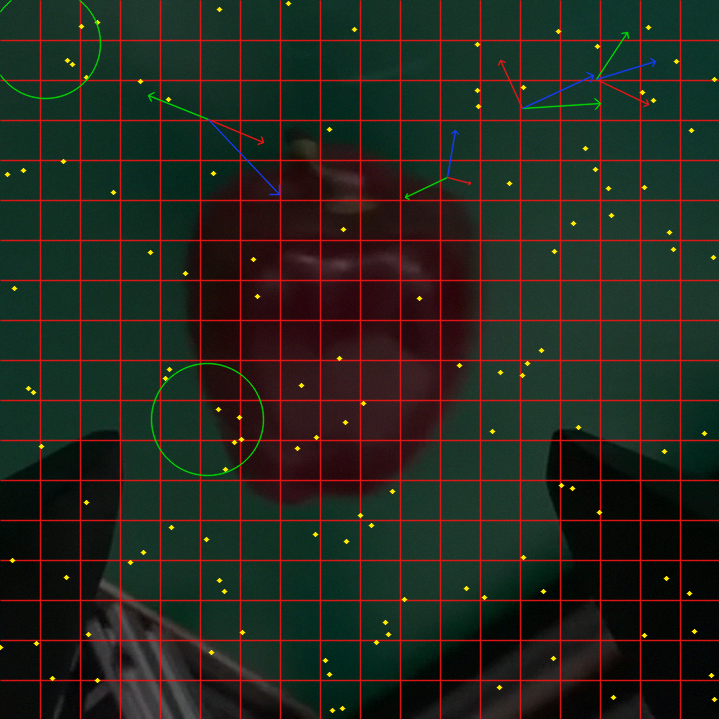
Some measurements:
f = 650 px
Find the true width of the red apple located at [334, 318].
That'd be about 6.4 centimetres.

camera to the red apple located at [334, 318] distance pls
About 13.3 centimetres from the camera.

